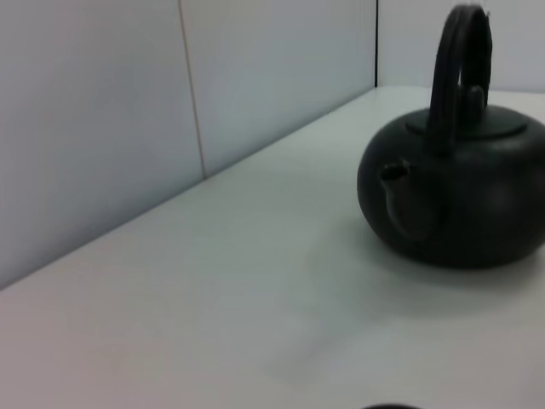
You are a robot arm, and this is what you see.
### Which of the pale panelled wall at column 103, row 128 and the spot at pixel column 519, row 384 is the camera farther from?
The pale panelled wall at column 103, row 128 sits farther back.

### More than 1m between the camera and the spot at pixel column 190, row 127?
No

